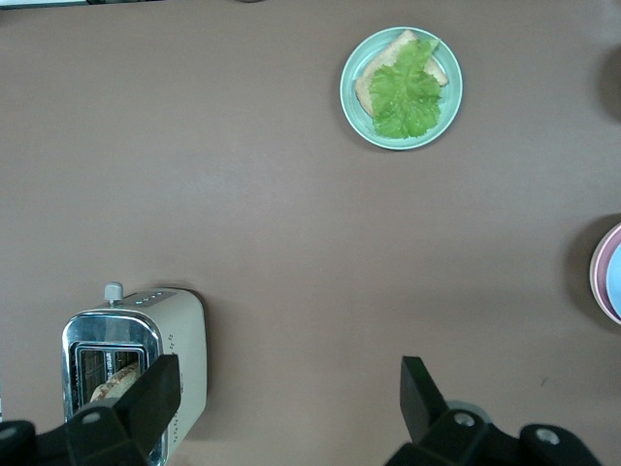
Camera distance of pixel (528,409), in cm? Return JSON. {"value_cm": 65.3}
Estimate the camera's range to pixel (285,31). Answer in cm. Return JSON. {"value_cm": 65.0}
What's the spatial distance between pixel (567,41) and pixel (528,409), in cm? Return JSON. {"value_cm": 62.5}
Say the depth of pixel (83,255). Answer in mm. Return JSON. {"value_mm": 708}
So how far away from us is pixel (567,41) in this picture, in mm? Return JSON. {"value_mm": 612}
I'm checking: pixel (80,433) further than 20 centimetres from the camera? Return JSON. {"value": false}
